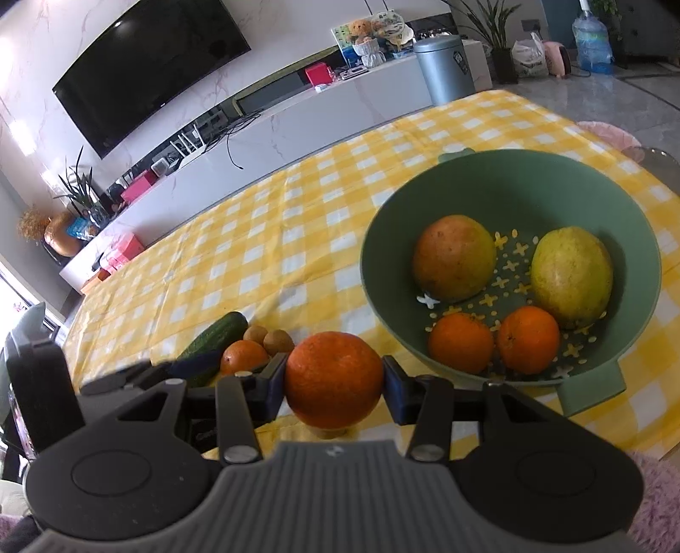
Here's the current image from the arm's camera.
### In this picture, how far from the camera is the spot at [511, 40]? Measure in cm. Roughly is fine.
~131 cm

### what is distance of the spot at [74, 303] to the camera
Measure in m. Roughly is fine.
~2.13 m

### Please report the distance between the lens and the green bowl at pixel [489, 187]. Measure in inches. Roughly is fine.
~9 in

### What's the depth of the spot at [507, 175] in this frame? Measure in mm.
~226 mm

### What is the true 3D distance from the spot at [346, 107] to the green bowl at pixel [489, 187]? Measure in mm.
~1528 mm

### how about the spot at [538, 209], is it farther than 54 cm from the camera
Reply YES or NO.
NO

